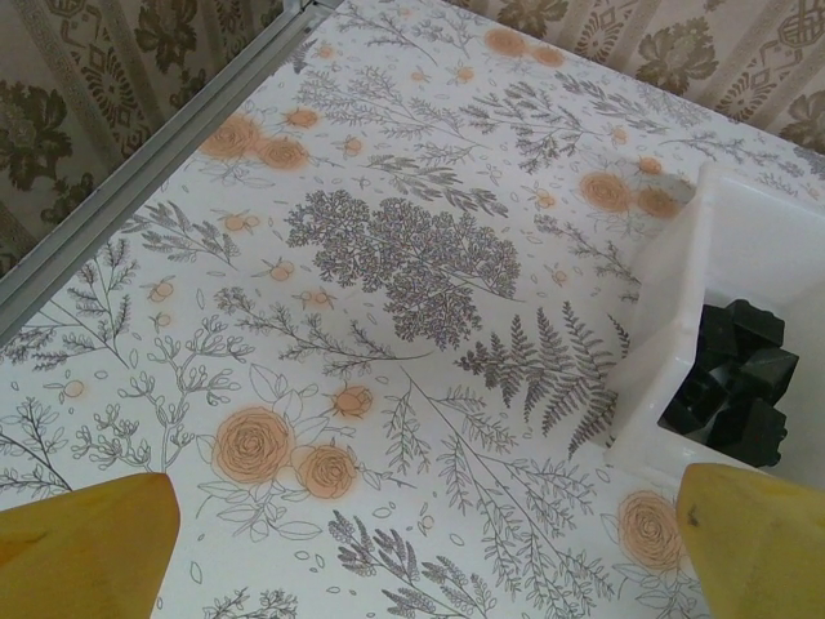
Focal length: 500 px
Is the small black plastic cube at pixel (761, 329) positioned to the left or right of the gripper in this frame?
right

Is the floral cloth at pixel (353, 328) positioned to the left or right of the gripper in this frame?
left

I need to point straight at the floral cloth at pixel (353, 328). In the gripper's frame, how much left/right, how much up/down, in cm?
4.0 left, then 6.8 down

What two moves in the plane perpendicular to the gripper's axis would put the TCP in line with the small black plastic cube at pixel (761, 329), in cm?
20.4 right, then 6.9 down

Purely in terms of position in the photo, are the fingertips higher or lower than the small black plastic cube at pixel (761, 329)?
lower

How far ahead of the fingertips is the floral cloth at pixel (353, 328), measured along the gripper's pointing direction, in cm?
19.5

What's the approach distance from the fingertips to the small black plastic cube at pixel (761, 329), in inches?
7.7

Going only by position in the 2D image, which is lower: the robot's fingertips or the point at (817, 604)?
the point at (817, 604)

